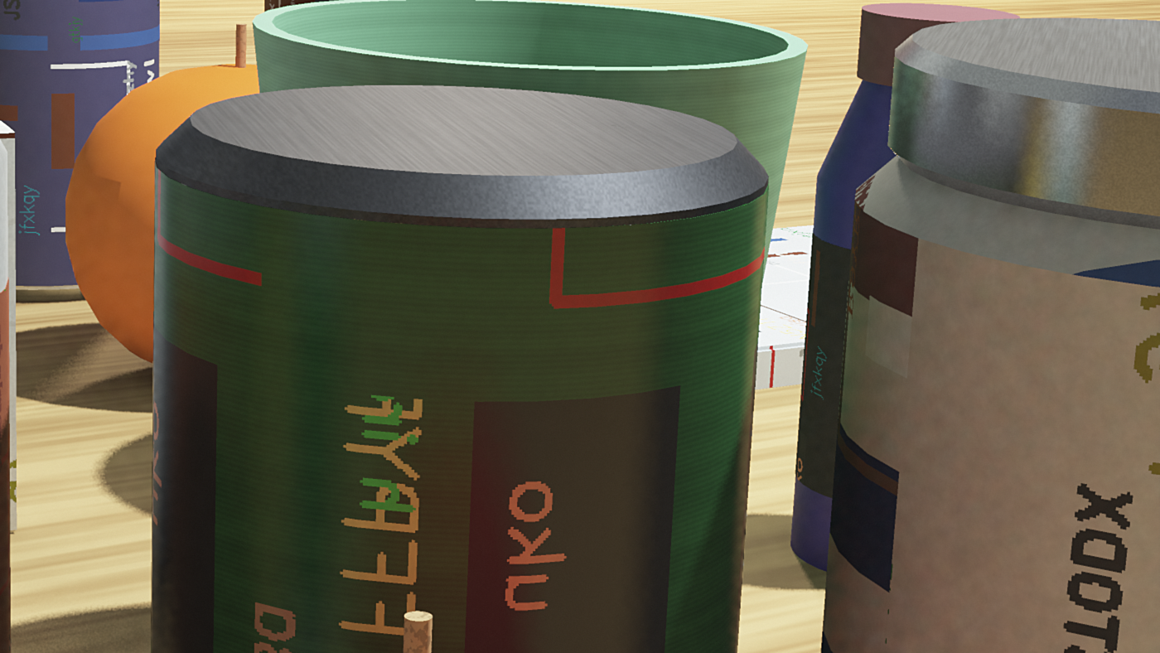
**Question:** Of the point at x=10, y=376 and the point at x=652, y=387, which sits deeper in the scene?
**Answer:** The point at x=10, y=376.

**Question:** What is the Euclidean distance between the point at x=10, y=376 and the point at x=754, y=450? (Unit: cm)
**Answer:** 17.4 cm.

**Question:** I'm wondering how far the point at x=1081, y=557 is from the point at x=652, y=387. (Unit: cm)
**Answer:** 5.1 cm.

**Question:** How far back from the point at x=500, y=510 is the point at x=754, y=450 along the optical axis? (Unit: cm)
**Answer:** 28.9 cm.

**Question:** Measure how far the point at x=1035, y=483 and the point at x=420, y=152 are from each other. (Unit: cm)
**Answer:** 7.8 cm.

